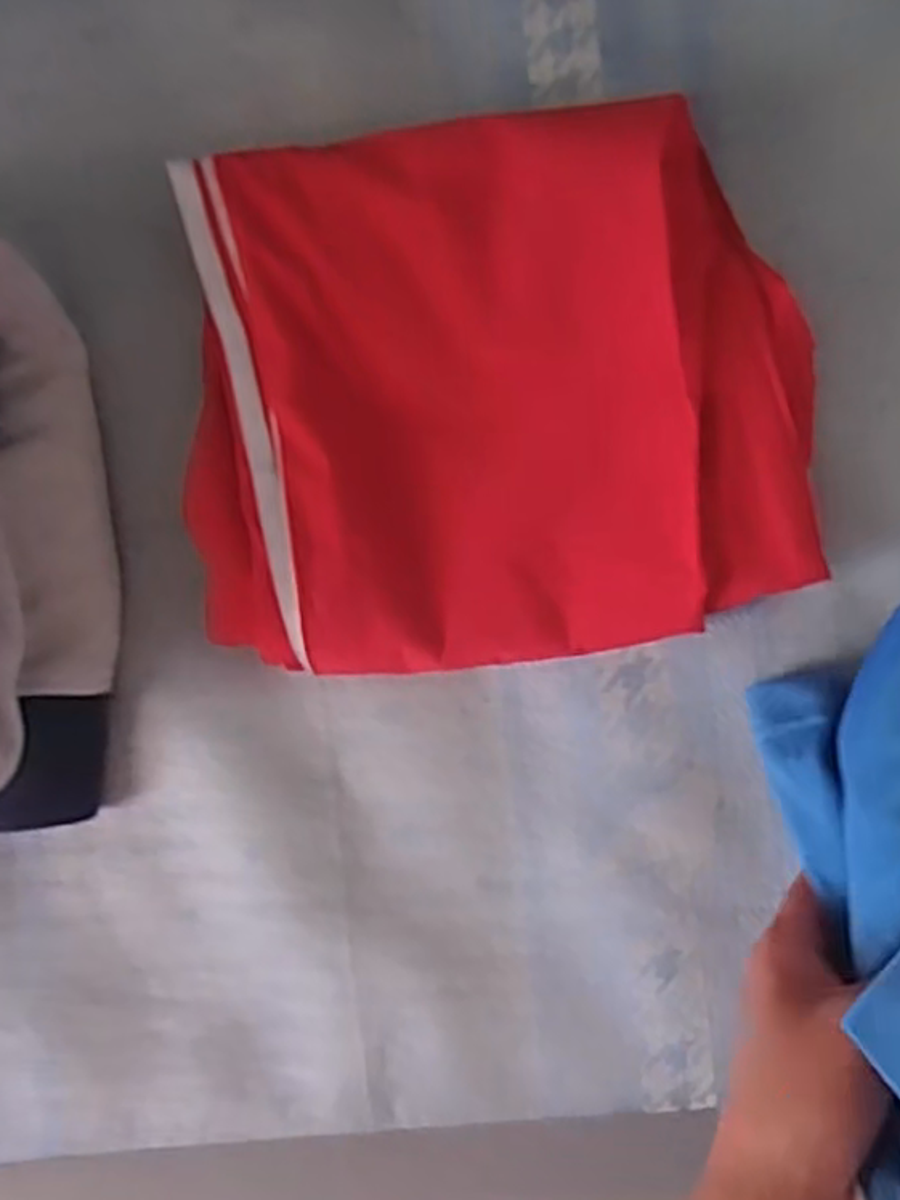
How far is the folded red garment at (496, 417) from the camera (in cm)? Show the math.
Endpoints: (205, 382), (815, 382)
Actual size ≈ 26.0 cm
Size in the image = 815 - 205 = 610 px
Focal length ≈ 1000 px
Distance = focal length · actual size / size in the image = 1000 · 26.0 / 610 = 42.6 cm
